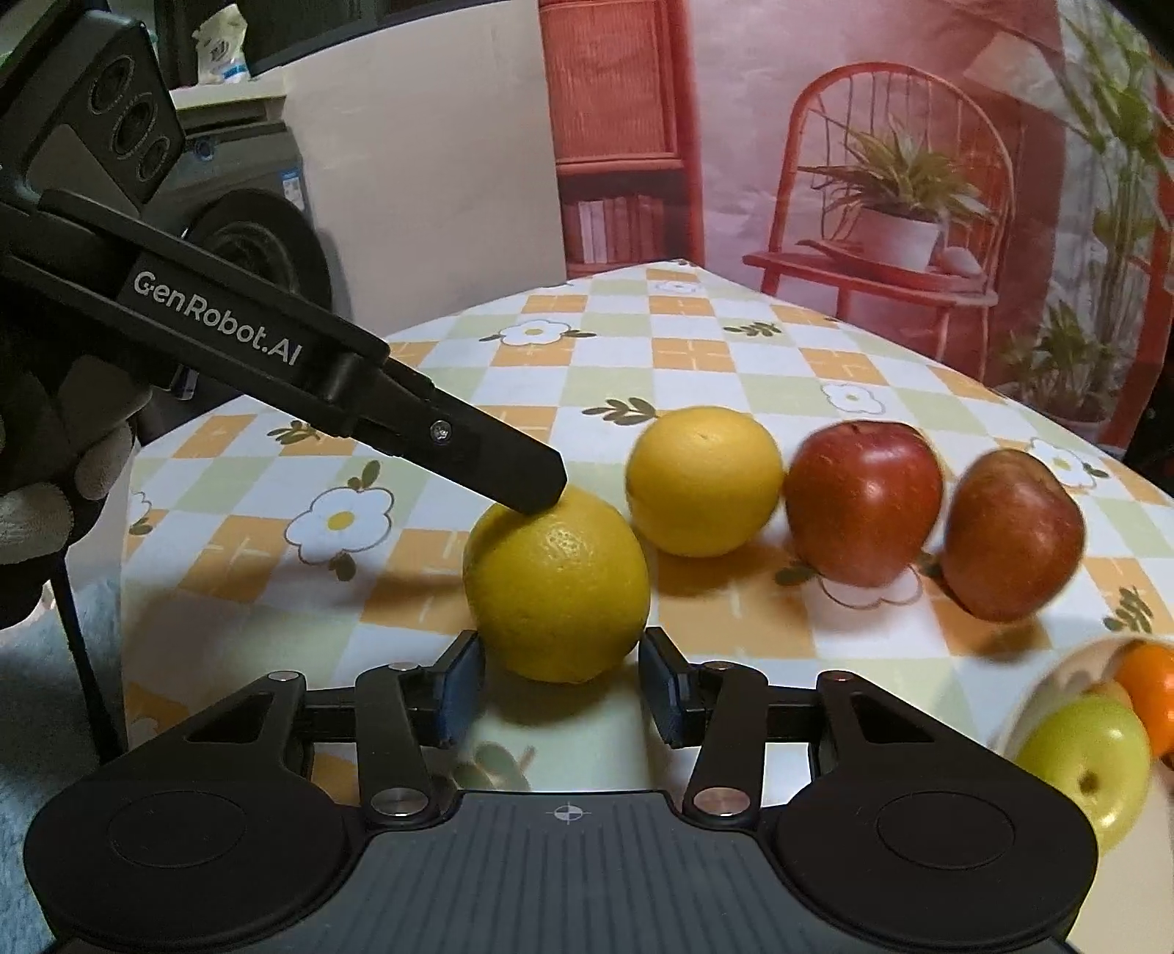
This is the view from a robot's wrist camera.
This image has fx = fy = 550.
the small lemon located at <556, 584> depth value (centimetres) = 13
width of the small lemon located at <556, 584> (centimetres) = 5
